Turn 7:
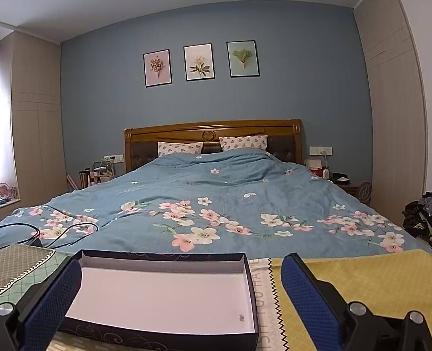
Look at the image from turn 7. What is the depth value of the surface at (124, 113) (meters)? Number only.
2.53
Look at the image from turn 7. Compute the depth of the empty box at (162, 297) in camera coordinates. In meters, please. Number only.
0.31
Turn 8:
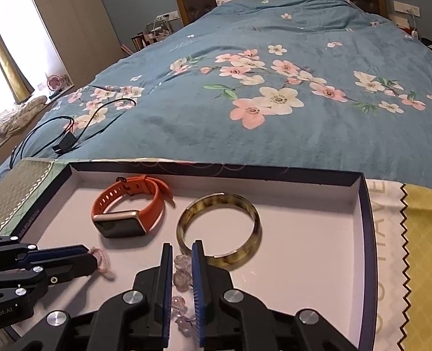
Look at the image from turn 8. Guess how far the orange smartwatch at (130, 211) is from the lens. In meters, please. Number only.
0.18
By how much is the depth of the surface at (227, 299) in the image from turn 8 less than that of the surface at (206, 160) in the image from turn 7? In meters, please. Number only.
2.03
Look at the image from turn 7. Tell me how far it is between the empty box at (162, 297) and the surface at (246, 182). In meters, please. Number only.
1.31
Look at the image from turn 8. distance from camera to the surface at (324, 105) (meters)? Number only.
0.42
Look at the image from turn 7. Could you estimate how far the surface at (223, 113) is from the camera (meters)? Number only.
2.42
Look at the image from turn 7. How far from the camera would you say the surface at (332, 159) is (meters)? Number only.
2.36
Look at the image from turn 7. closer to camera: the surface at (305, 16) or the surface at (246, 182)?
surface at (246, 182)
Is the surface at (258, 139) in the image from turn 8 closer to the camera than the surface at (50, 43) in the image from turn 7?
yes
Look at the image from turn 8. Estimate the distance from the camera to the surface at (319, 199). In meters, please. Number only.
0.18
